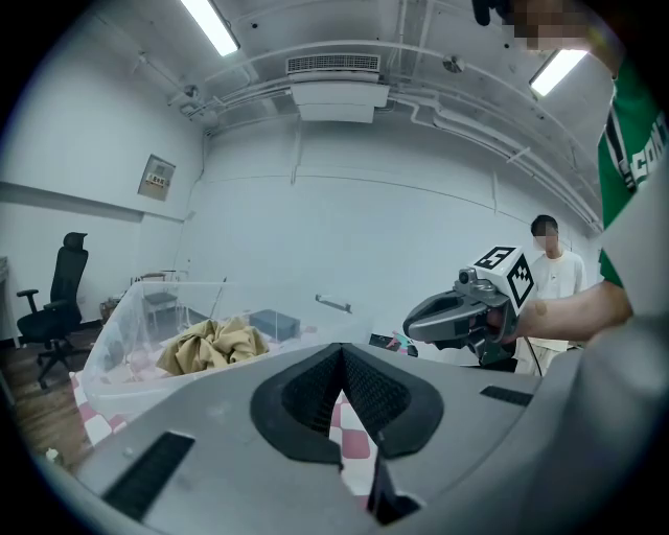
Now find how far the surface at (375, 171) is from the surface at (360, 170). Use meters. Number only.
0.18
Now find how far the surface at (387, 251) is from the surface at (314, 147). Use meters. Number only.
1.57
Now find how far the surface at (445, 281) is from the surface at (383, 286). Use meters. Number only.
0.74
